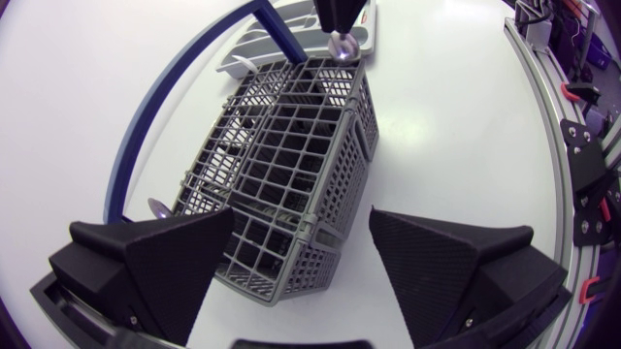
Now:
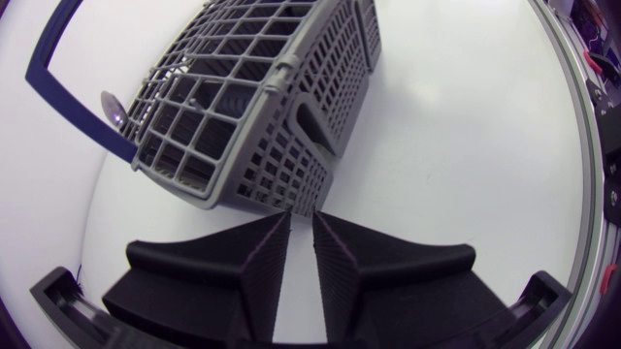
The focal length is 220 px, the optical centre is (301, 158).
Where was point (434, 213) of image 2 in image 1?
hidden
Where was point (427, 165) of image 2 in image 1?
hidden
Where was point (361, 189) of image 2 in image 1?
[362, 256]
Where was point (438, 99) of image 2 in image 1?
[421, 175]
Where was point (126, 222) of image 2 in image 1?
hidden
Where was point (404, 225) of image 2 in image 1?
hidden
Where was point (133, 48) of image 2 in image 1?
hidden
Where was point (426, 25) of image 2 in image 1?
[412, 98]
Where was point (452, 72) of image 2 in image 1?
[434, 146]
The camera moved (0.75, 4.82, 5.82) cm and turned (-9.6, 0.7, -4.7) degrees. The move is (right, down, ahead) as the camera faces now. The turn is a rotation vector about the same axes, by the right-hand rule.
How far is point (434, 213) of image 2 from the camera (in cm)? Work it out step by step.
In image 1: hidden, so can't triangulate
Depth by eye ~ 14.3 cm
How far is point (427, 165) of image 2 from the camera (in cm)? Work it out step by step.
In image 1: hidden, so can't triangulate
Depth by eye ~ 15.8 cm
